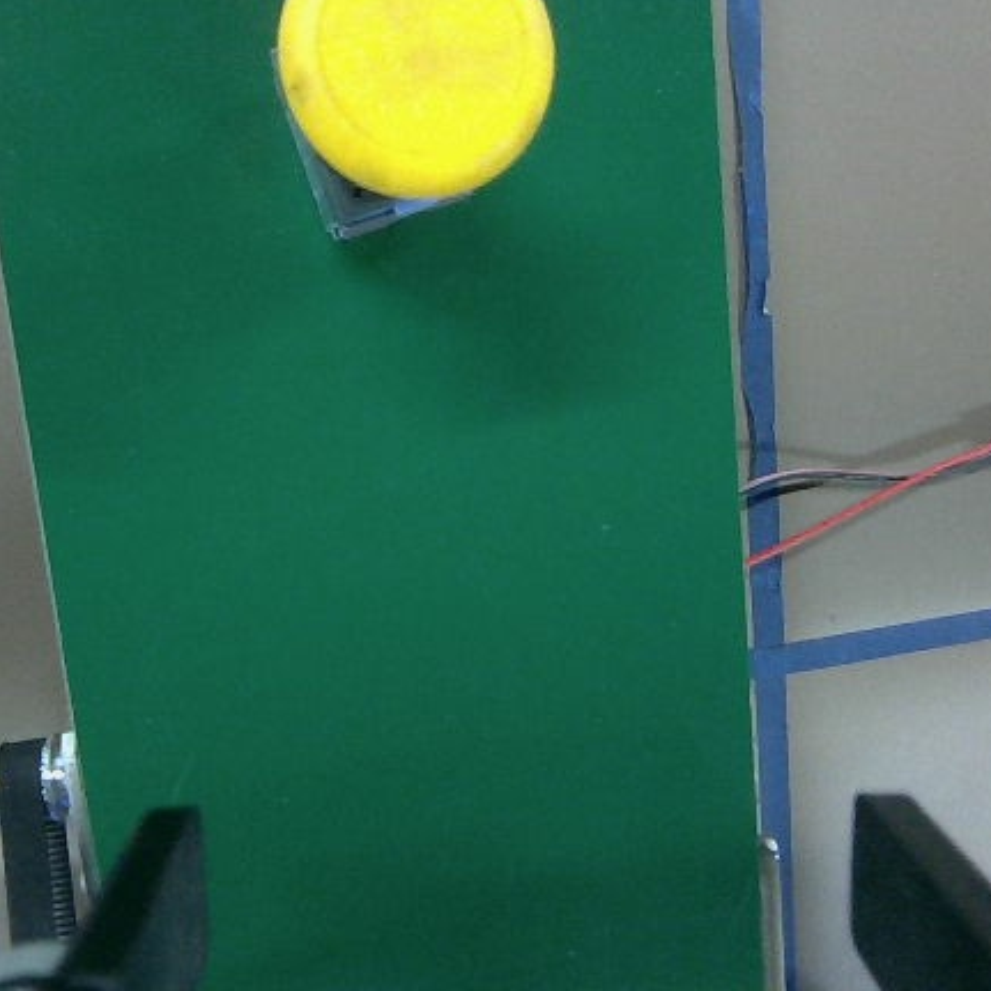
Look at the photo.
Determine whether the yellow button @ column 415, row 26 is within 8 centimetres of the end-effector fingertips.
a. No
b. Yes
a

